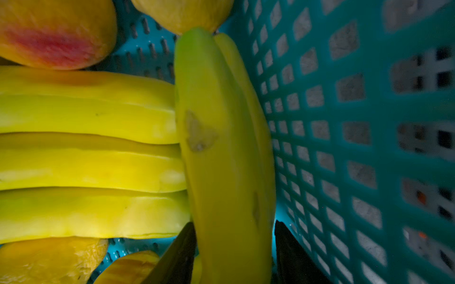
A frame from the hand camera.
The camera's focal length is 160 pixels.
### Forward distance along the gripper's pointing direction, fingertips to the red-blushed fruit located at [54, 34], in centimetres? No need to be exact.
2 cm

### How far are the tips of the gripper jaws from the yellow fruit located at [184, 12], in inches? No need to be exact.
4 in

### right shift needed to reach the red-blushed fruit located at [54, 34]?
No

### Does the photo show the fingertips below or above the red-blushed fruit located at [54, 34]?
Below

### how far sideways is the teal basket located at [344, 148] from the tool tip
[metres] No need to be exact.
Right: 0.03 m

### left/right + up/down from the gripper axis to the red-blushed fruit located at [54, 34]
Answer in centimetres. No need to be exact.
Left: 8 cm / up: 9 cm

